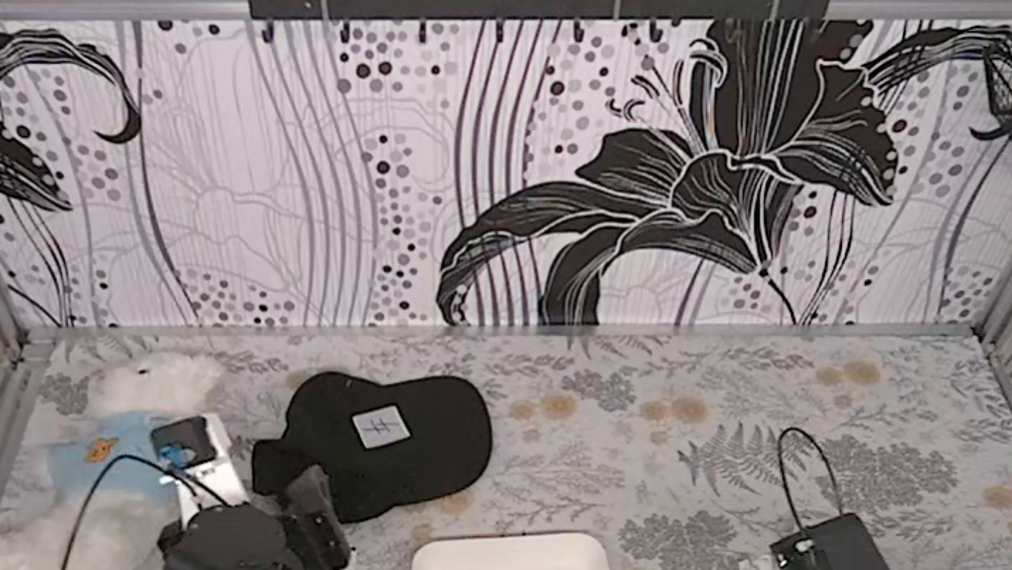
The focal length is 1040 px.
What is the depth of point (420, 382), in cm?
120.5
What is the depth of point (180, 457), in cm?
65.9
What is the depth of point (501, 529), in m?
1.07
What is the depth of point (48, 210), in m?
1.14
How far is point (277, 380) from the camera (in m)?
1.19
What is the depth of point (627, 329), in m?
1.26
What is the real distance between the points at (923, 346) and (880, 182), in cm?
21.7
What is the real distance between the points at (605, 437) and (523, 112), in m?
0.36
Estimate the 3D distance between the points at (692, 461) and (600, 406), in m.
0.12
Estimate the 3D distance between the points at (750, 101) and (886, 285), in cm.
32.4
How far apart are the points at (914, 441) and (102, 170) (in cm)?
92.8
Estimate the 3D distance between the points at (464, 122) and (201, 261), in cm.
35.4
